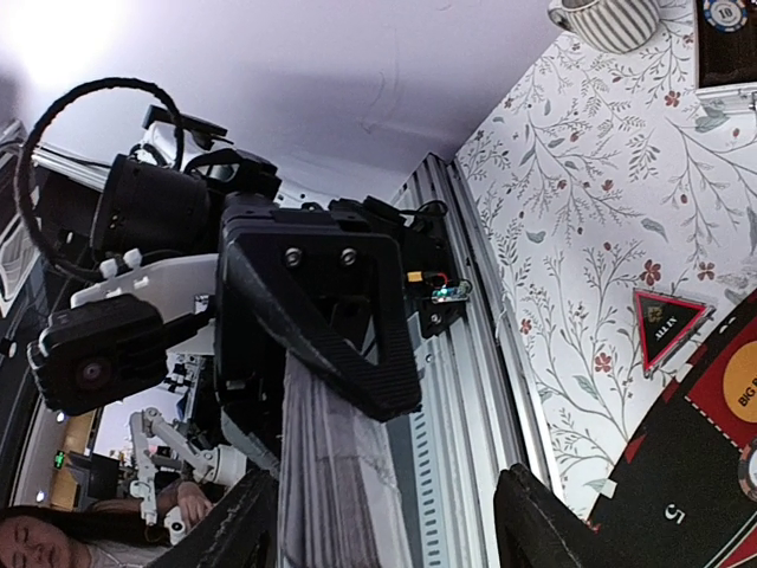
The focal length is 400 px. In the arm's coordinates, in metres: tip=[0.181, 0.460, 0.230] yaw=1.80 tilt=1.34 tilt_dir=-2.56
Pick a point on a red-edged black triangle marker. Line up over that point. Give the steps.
Red-edged black triangle marker: pixel (668, 318)
Spot straight below the gripper: (385, 488)
Offset right in the image ≈ 0.038 m
Offset up in the image ≈ 0.104 m
Image right, in the arm's axes = (cos(yaw), sin(yaw)) = (cos(1.80), sin(1.80)) = (-0.227, 0.974)
Image up, in the arm's axes = (-sin(yaw), cos(yaw)) = (-0.974, -0.227)
Move = offset right × image right + offset up × image up = 0.038 × (-0.227, 0.974) + 0.104 × (-0.974, -0.227) = (-0.110, 0.013) m
Target = tip + move = (0.181, 0.460) + (-0.110, 0.013) = (0.071, 0.473) m
Length of the move = √((-0.110)² + 0.013²) = 0.111 m
Lined up already (within 0.02 m)? 0.111 ≥ 0.02, so no
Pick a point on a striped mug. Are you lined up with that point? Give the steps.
Striped mug: pixel (616, 26)
Spot straight below the gripper: (385, 488)
Offset right in the image ≈ 0.164 m
Offset up in the image ≈ 0.342 m
Image right, in the arm's axes = (cos(yaw), sin(yaw)) = (cos(1.80), sin(1.80)) = (-0.227, 0.974)
Image up, in the arm's axes = (-sin(yaw), cos(yaw)) = (-0.974, -0.227)
Move = offset right × image right + offset up × image up = 0.164 × (-0.227, 0.974) + 0.342 × (-0.974, -0.227) = (-0.370, 0.082) m
Target = tip + move = (0.181, 0.460) + (-0.370, 0.082) = (-0.189, 0.542) m
Length of the move = √((-0.370)² + 0.082²) = 0.379 m
Lined up (within 0.02 m)? 0.379 ≥ 0.02, so no
